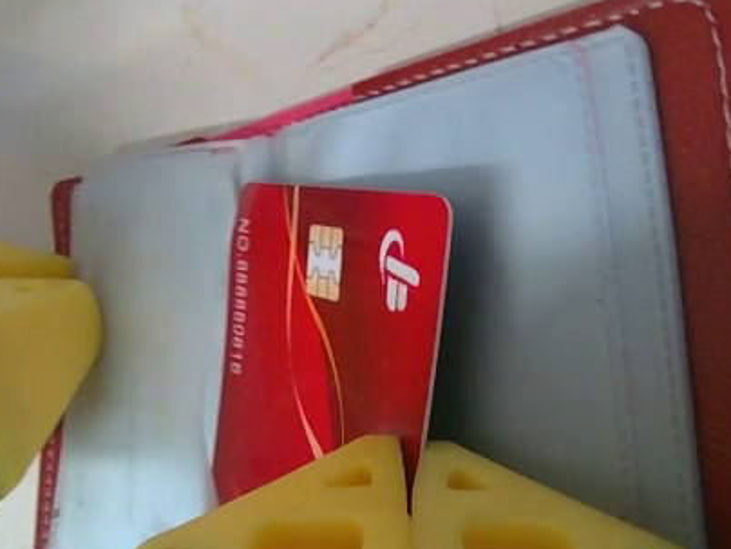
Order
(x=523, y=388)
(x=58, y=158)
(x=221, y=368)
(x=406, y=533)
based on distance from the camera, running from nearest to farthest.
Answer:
(x=406, y=533) < (x=523, y=388) < (x=221, y=368) < (x=58, y=158)

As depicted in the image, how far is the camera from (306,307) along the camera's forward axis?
4.27 inches

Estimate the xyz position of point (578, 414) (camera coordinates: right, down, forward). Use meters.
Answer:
(0.026, 0.017, 0.088)

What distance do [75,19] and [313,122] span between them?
0.332 ft

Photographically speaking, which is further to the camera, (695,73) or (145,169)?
(145,169)

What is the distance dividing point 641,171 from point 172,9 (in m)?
0.11

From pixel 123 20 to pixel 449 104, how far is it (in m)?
0.10

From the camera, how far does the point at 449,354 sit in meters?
0.10

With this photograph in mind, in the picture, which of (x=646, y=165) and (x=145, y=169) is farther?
(x=145, y=169)

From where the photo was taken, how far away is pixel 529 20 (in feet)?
0.32

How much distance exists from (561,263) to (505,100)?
0.90 inches

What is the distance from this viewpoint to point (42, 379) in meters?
0.14

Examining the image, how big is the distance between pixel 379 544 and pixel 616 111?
0.181 feet

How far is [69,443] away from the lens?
16.6 centimetres

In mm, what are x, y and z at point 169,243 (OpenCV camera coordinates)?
(-38, -6, 140)

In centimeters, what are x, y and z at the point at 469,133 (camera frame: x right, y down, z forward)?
(1.4, -1.9, 9.5)

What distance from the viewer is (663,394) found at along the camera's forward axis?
8.1 cm

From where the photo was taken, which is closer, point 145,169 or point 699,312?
point 699,312

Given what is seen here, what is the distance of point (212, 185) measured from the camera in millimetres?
131

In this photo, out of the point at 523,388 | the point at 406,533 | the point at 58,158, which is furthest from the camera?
the point at 58,158

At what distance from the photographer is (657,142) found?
80mm

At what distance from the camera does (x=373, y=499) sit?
7.7 centimetres
